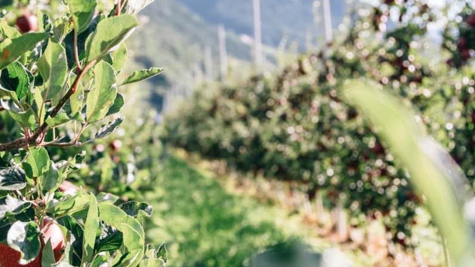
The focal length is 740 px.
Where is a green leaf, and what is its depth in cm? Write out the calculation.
Pixel: (415, 159)
Edge pixels: (356, 81), (468, 242)
Apparent size = √((468 − 356)² + (242 − 81)²) = 196 px
Physical size ≈ 9.0 cm
Depth = focal length × physical size ÷ apparent size = 740 × 9.0 ÷ 196 = 34.0 cm
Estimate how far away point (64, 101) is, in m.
0.768
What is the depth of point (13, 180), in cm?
82.2
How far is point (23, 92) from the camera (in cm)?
78.3
